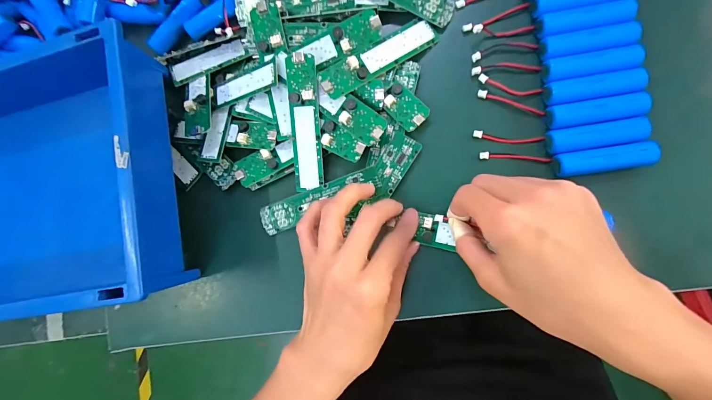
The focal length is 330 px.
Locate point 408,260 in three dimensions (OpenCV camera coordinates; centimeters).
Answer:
(4.3, 5.0, 27.0)

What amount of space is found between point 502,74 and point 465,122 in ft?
0.171

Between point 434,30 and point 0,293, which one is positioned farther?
point 0,293

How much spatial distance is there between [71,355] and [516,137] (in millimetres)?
1639

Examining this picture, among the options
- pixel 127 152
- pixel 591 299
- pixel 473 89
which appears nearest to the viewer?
pixel 591 299

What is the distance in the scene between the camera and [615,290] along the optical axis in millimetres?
179

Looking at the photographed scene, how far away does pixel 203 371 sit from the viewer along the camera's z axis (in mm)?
1124

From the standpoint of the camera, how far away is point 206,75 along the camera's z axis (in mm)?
312

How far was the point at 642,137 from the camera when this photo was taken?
0.800 feet

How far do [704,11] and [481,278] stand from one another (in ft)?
0.929

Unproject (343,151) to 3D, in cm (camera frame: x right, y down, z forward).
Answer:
(-1.1, -4.2, 28.3)

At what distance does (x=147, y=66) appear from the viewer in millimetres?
283

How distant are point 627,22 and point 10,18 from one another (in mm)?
588

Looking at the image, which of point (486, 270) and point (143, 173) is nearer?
point (486, 270)

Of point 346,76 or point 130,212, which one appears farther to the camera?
point 346,76

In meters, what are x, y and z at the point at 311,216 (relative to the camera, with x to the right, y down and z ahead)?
(-0.035, 0.013, 0.257)

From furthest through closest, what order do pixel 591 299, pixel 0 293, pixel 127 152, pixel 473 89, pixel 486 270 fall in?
pixel 0 293
pixel 473 89
pixel 127 152
pixel 486 270
pixel 591 299

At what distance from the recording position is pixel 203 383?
1124mm

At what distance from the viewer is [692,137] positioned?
0.862 feet

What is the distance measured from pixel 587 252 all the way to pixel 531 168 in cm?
10.5

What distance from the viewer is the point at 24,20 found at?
359 mm

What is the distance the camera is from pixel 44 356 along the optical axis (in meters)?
1.188

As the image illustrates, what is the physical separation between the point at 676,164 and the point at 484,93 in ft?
0.536
